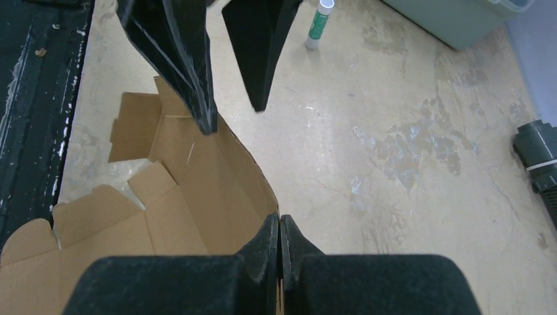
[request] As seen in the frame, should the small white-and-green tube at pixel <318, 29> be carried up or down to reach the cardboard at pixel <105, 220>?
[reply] Down
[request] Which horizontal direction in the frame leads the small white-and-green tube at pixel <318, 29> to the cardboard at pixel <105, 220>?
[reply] Left
